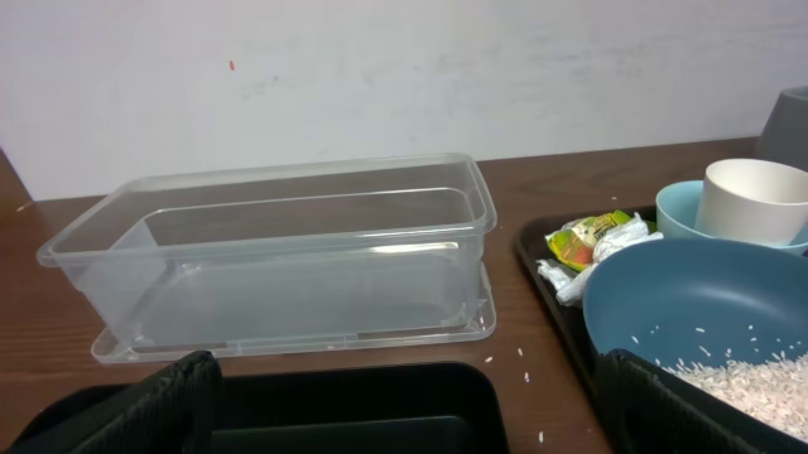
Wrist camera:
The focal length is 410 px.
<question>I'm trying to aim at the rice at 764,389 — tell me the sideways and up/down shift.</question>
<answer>Translate 224 millimeters to the right and 129 millimeters down.</answer>
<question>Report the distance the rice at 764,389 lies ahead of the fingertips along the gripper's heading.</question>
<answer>About 113 millimeters.</answer>
